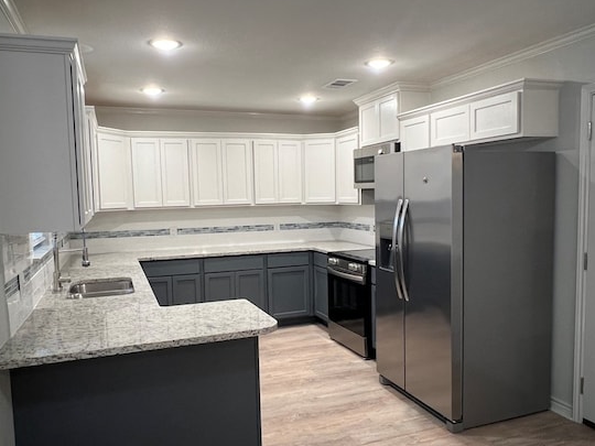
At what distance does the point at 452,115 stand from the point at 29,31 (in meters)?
2.79

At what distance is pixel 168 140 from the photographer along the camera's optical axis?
5.23 meters

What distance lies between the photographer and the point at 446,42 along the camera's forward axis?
3.11 metres

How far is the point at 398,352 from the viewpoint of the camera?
11.3 ft

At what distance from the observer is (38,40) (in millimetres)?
1941

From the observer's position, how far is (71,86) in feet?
6.62

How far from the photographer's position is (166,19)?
8.71 feet

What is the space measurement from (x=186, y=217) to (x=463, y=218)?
3567 millimetres

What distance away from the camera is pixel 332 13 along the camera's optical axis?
8.55 feet

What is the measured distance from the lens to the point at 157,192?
5.23 m

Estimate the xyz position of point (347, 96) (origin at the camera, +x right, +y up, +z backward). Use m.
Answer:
(0.50, 1.26, -4.82)

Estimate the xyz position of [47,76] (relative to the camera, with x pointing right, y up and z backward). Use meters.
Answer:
(-1.00, 0.59, -1.97)

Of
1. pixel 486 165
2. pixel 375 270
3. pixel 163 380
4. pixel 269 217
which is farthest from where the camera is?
pixel 269 217

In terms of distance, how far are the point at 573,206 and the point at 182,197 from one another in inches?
149

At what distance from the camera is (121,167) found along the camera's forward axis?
5031mm

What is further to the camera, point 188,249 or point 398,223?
point 188,249

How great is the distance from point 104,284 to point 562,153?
11.2ft

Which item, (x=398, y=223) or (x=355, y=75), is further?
(x=355, y=75)

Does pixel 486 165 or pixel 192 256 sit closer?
pixel 486 165

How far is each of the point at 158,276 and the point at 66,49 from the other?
3185 mm

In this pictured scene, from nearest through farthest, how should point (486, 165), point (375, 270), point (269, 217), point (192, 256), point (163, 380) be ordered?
1. point (163, 380)
2. point (486, 165)
3. point (375, 270)
4. point (192, 256)
5. point (269, 217)

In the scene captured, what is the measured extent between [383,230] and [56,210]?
2.28m

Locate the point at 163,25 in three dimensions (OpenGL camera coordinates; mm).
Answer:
(-750, 1105, -2753)
